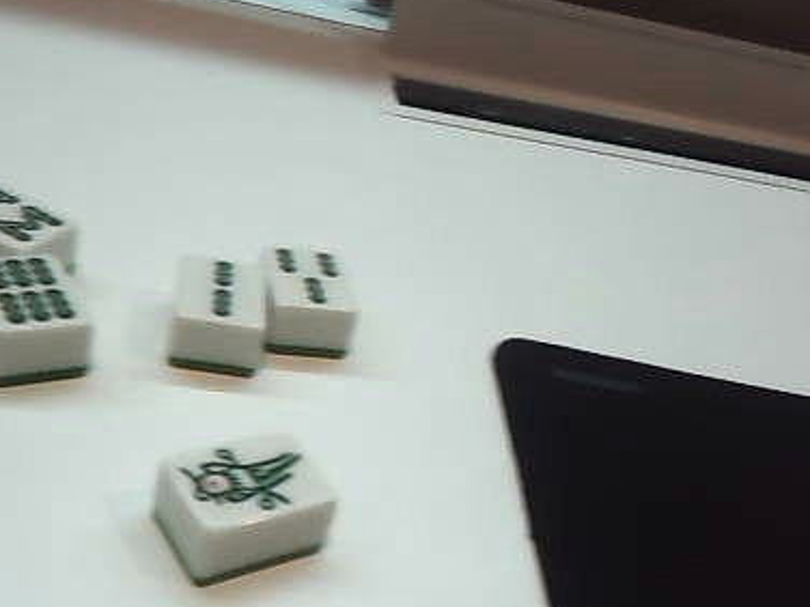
The bird-marked tile at 242,504 less wide than 6 centimetres? Answer: Yep
how far away is the bird-marked tile at 242,504 from the camera in this shot
(in cm) Spell it out. Answer: Twenty-seven centimetres
